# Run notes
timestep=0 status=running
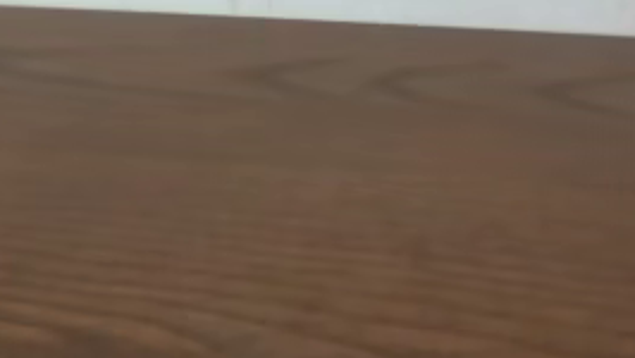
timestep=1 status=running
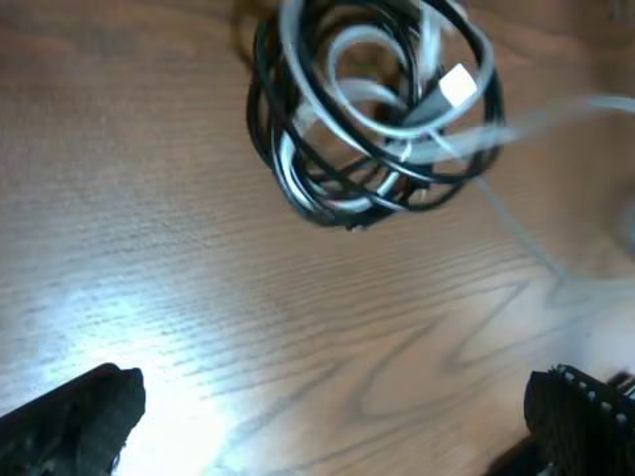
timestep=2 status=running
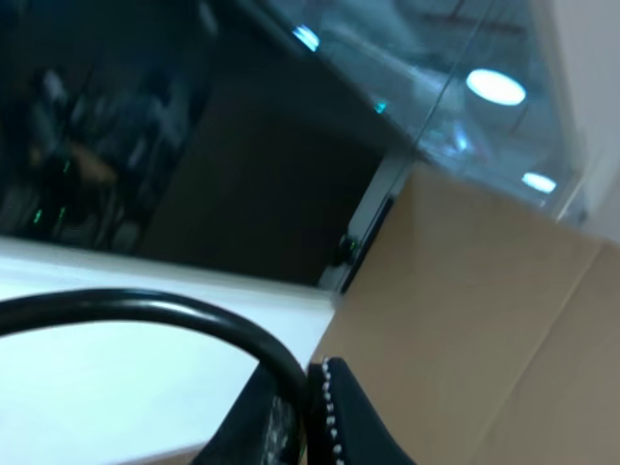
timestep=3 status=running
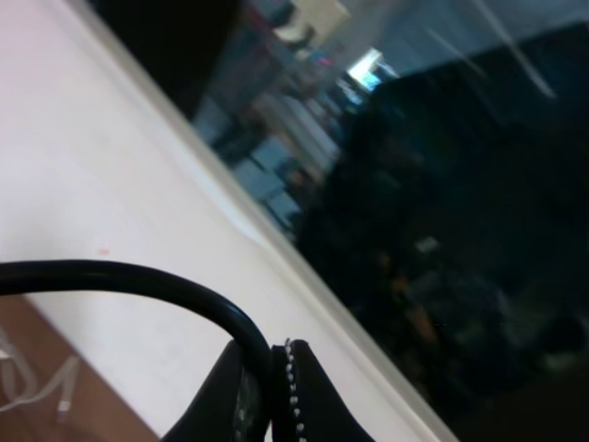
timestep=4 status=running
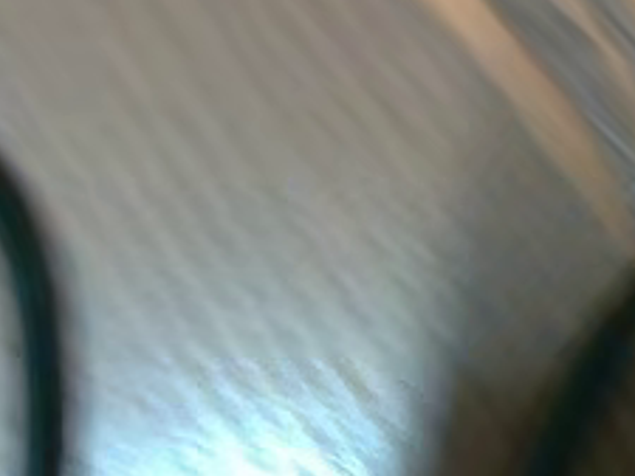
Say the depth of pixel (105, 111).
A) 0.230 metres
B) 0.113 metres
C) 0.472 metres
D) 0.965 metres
B)
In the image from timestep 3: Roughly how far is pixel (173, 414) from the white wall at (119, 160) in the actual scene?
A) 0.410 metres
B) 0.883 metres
A)
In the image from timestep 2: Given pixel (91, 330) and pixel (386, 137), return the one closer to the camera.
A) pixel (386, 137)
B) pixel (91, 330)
B)
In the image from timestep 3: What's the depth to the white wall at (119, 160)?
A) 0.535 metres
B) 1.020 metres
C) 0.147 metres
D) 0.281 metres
A)
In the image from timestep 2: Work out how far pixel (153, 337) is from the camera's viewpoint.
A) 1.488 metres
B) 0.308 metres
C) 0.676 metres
C)
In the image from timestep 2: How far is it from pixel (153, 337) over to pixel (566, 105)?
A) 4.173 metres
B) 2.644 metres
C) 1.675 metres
C)
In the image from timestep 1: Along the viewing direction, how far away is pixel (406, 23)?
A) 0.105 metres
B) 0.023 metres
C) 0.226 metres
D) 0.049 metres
C)
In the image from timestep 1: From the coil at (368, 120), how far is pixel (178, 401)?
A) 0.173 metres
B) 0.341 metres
A)
